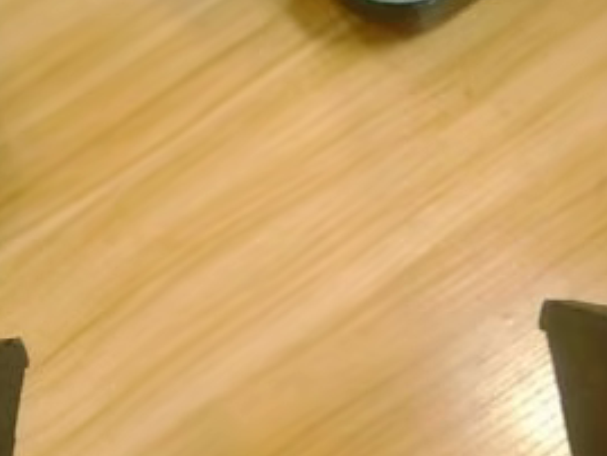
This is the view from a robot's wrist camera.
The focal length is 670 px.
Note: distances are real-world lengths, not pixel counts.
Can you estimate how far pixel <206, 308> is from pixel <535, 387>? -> ~4.9 inches
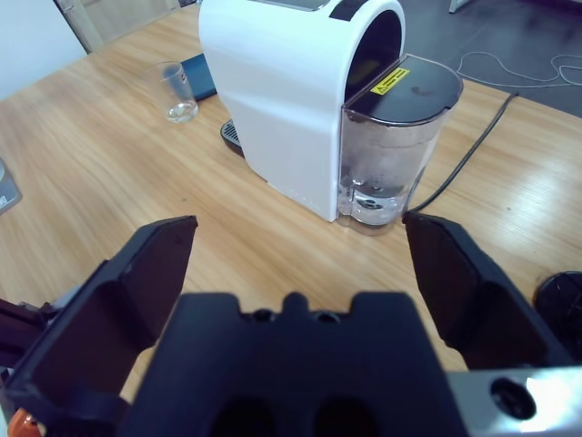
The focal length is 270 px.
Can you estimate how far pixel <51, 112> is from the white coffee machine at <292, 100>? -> ~26.5 inches
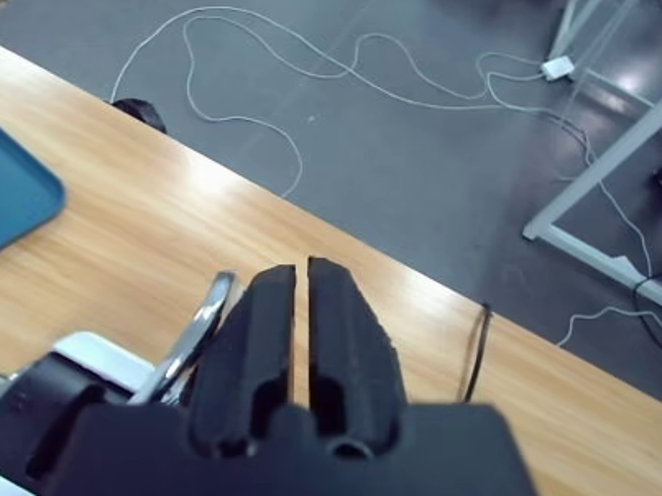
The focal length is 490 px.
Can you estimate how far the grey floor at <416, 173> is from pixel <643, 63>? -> ~72.2 inches
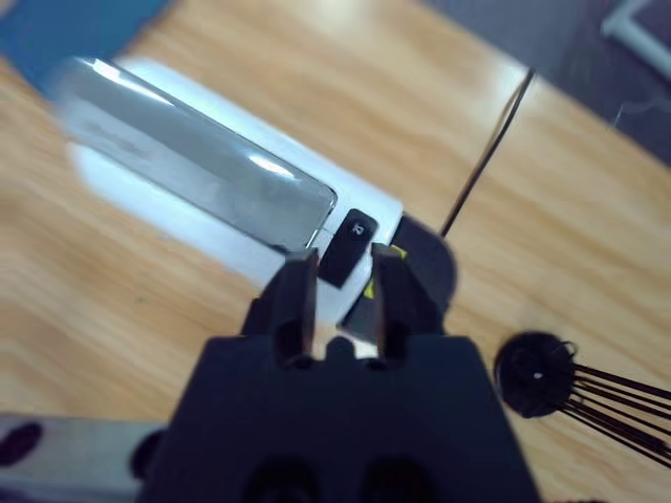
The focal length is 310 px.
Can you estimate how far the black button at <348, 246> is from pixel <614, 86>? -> ~67.4 inches
